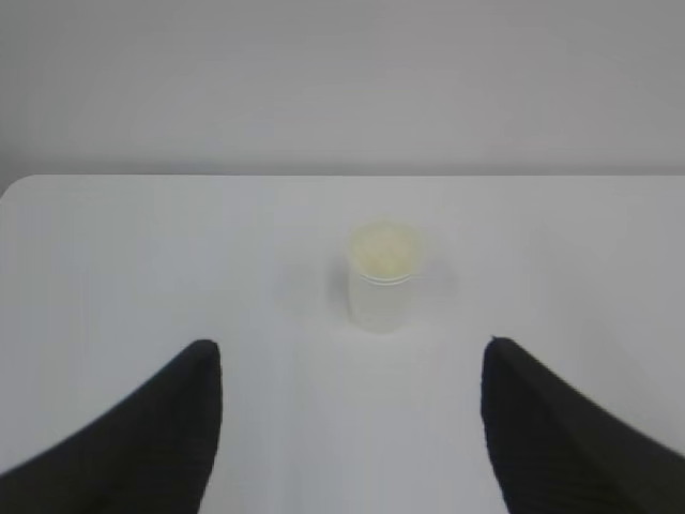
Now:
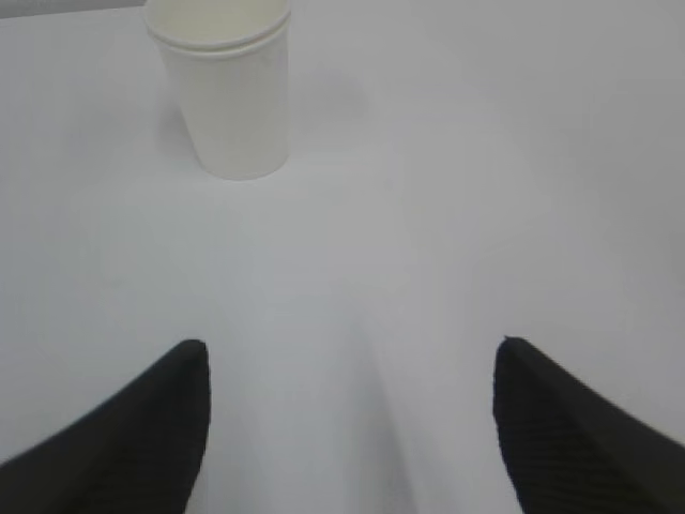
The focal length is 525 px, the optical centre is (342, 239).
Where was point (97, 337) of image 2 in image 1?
[299, 420]
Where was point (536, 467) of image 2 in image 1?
on the gripper
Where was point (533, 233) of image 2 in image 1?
hidden
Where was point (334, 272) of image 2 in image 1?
[430, 405]
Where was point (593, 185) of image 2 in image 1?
[599, 376]
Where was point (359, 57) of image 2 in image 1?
[459, 239]
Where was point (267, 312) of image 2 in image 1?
[390, 424]
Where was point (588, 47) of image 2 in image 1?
[623, 259]
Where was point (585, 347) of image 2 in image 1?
hidden
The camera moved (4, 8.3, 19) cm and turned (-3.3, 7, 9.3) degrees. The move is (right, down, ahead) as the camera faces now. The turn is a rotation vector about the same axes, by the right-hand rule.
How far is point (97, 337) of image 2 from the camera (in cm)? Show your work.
Match in image 1: (299, 420)
Lens distortion: small
Without the rotation = (299, 420) rotated by (3.3, -7, -9.3) degrees = (263, 399)
Shift in x = 263 - 97 = 166 px
Pixels from centre = 263 - 342 = -79 px
Depth = (focal length * move right - pixels from centre * move ahead) / shift = (525 * 4 - (-79) * 19) / 166 = (2100 - (-1501)) / 166 = 3601 / 166 = 21.7 cm
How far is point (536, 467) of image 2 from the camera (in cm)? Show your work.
Match in image 1: it moves with the camera, so can't triangulate
Depth ≈ 9.1 cm
